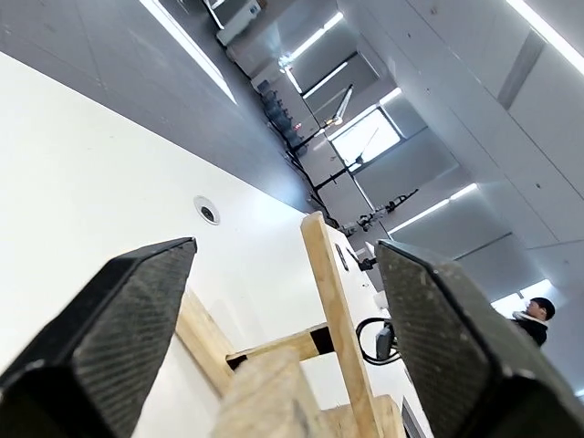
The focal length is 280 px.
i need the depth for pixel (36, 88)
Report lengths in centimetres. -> approximately 29.9 centimetres
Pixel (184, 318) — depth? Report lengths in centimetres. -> approximately 27.7 centimetres
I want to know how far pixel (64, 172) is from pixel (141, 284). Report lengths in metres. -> approximately 0.294 metres
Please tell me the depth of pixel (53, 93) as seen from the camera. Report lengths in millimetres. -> approximately 316 millimetres
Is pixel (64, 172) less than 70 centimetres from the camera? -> yes
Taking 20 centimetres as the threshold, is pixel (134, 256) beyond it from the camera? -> no
